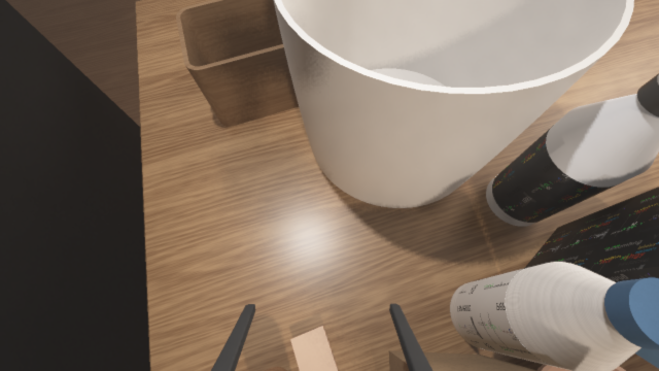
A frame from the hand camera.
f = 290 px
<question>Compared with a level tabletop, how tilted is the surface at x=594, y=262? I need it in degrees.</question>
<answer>90 degrees</answer>
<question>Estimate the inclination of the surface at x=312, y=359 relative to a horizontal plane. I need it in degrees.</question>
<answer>0 degrees</answer>
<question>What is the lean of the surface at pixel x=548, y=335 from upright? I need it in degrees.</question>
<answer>27 degrees</answer>
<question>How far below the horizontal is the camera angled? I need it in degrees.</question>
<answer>66 degrees</answer>
